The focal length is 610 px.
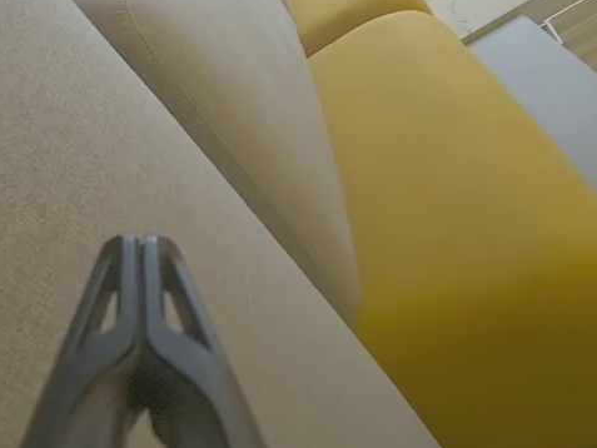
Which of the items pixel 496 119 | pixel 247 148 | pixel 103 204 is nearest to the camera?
pixel 103 204

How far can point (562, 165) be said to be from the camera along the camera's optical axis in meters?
1.061

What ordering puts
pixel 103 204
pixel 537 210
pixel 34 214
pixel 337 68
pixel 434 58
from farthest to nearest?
pixel 337 68, pixel 434 58, pixel 537 210, pixel 103 204, pixel 34 214

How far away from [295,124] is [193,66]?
295 mm

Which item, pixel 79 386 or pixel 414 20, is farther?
pixel 414 20

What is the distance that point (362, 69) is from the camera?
153.8 cm

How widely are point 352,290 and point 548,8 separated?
1.501 m

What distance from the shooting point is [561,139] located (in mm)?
1520

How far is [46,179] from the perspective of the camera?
25.7cm

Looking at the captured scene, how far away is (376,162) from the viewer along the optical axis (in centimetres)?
121.5

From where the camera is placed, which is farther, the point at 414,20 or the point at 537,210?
the point at 414,20

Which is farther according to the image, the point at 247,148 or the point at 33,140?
the point at 247,148

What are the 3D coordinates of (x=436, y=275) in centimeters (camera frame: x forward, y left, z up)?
(93.4, -18.5, -7.1)

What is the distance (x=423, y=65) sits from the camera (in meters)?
1.409

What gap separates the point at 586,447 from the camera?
974 mm

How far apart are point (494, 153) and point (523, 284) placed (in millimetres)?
290

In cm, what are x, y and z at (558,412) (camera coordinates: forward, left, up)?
(92.7, -33.7, -25.0)

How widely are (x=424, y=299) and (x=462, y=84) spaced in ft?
1.844

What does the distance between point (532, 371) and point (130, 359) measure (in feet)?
2.909

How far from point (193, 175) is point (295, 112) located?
0.575 m

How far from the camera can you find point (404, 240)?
40.10 inches

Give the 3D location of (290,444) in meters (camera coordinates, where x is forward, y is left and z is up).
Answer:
(0.349, 0.005, -0.121)

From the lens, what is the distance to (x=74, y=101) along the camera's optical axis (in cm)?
31.5
